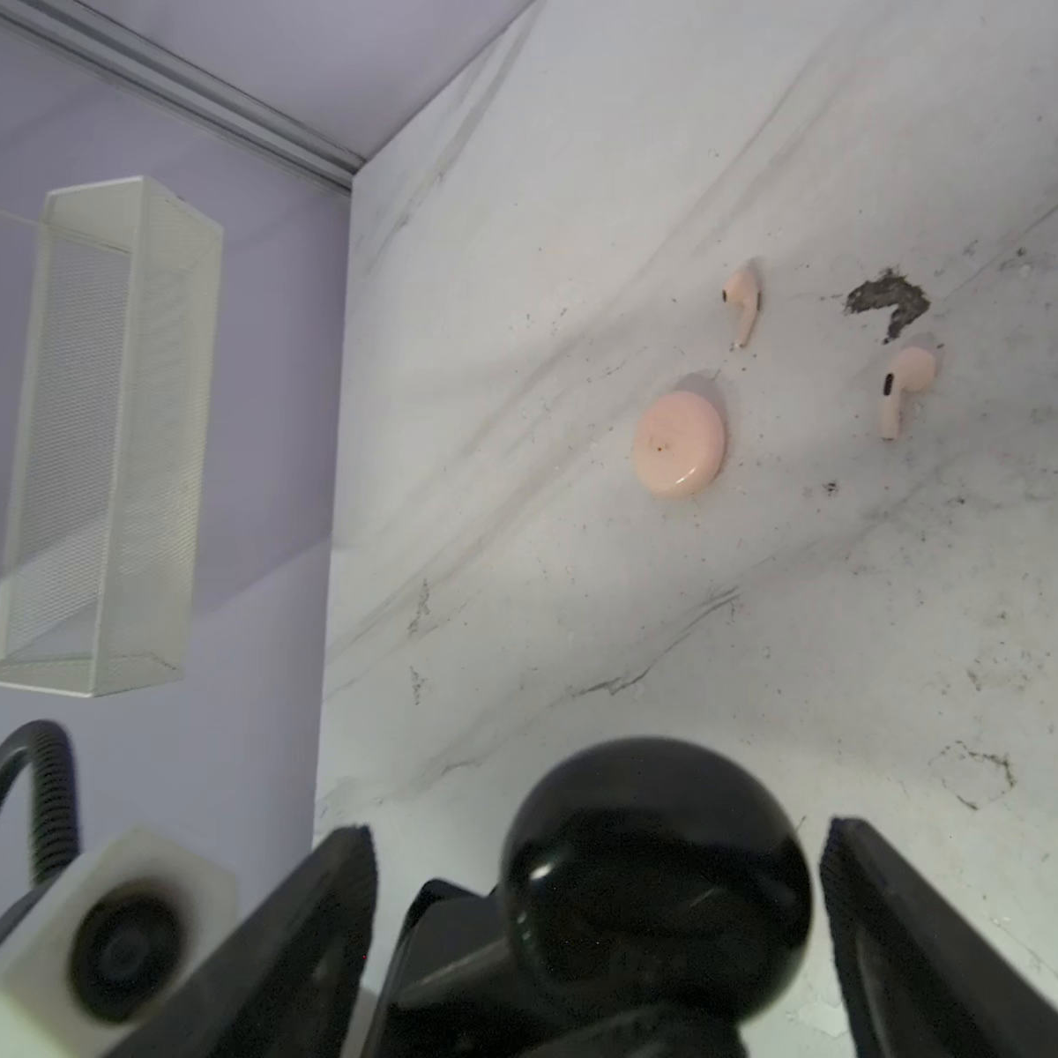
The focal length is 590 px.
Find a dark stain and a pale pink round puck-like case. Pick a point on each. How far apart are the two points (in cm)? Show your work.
Dark stain: pixel (890, 294), depth: about 23.9 cm
Pale pink round puck-like case: pixel (678, 443), depth: about 28.2 cm
Gap in the image plane: about 9.5 cm
Depth gap = 28.2 - 23.9 = 4.3 cm
Total distance = sqrt(gap in the image plane^2 + depth gap^2) = sqrt(9.5^2 + 4.3^2) = 10.4 cm
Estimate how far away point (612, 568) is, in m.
0.331
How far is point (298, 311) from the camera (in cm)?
62.2
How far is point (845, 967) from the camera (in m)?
0.090
